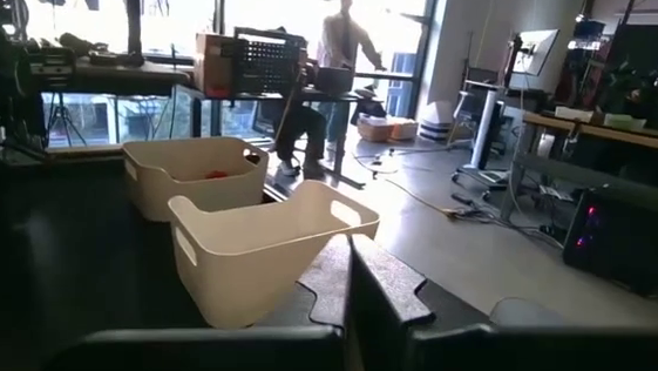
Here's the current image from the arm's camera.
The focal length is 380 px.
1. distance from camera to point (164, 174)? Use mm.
473 millimetres
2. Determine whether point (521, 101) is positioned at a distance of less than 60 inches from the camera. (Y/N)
N
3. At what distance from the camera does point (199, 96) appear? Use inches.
94.3 inches
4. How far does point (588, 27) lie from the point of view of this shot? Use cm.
379.7 centimetres
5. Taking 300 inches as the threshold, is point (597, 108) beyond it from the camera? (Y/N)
N
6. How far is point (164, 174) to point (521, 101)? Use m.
3.368 metres
